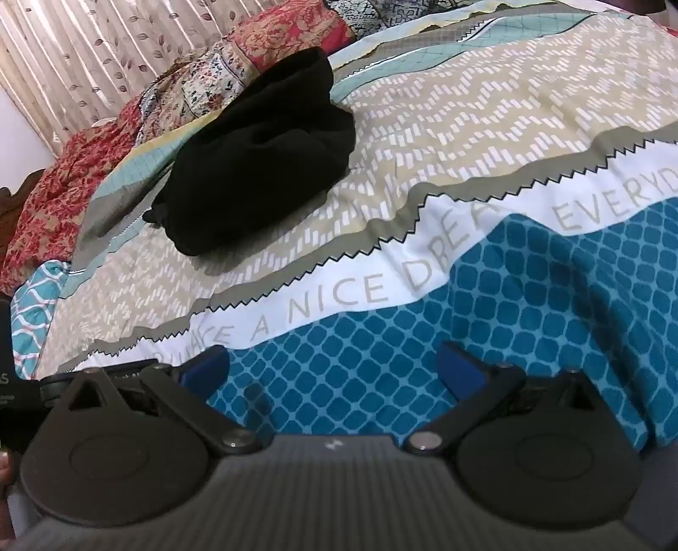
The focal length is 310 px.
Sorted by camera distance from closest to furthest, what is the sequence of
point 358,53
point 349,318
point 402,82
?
point 349,318, point 402,82, point 358,53

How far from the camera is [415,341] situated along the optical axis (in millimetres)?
149

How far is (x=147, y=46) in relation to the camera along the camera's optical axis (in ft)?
3.157

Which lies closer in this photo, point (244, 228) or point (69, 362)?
point (244, 228)

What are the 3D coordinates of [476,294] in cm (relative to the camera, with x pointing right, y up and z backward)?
(6.8, -1.1, -13.7)

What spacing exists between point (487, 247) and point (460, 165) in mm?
86

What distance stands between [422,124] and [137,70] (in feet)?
4.856

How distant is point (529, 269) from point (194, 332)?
245 mm

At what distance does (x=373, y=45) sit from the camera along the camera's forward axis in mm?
509

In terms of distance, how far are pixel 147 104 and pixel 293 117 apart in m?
0.924

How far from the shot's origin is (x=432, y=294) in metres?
0.155

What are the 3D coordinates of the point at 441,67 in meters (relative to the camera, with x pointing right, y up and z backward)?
(0.140, 0.259, -0.320)

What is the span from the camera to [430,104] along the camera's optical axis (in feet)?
0.876

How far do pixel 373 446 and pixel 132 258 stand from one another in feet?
1.676

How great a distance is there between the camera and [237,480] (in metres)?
0.044

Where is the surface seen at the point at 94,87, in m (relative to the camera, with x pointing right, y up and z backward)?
(-1.156, 0.897, -1.011)

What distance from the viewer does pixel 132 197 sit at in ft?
2.270

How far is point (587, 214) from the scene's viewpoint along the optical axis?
12.8 cm

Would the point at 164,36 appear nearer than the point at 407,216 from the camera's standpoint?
No

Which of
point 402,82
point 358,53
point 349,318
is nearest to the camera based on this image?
point 349,318

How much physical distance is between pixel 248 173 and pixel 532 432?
250 millimetres

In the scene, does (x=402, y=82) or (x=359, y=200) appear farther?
(x=402, y=82)

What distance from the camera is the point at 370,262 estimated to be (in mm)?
190
